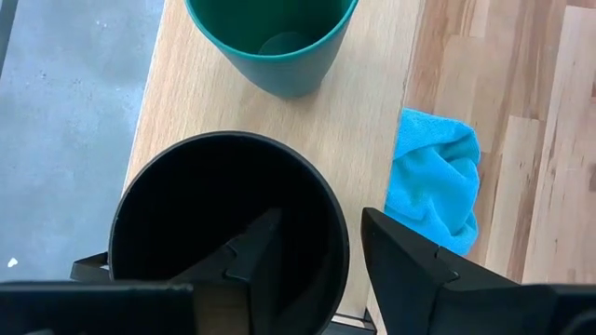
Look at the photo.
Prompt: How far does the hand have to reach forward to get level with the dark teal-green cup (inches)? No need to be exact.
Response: 6

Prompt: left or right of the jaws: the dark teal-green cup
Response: left

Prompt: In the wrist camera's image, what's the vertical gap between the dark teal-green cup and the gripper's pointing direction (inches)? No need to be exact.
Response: 3 up

